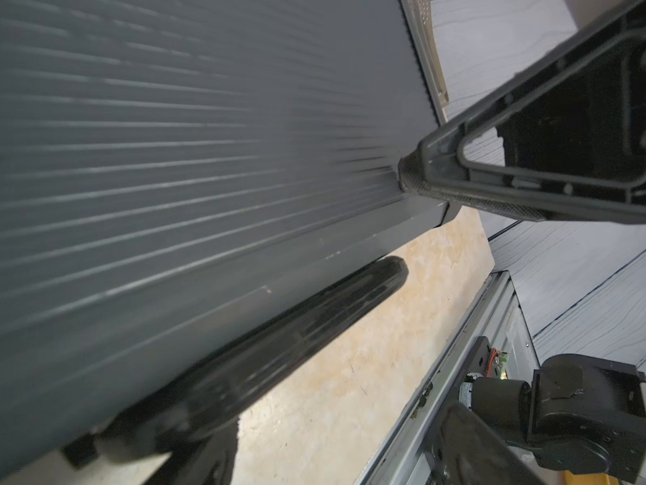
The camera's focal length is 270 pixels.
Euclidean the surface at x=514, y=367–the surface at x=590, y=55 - 49 centimetres
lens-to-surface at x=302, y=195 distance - 10 centimetres
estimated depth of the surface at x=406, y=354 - 28 centimetres
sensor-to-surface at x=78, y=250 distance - 6 centimetres
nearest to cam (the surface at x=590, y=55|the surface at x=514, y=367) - The surface at x=590, y=55
